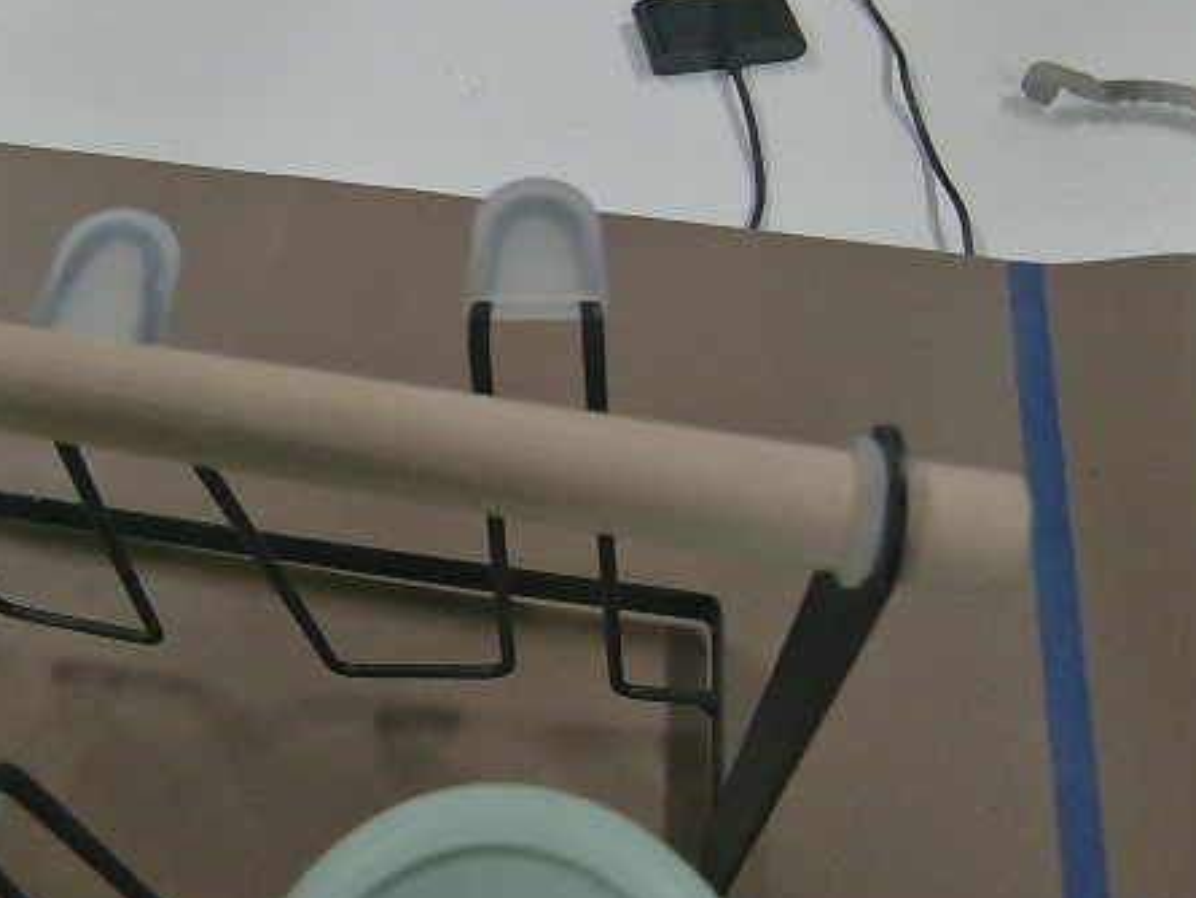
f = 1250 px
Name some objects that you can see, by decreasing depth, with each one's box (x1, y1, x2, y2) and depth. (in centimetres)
- gray plastic handle: [32, 210, 180, 344]; 19.0 cm
- gray plastic handle: [468, 177, 607, 320]; 18.9 cm

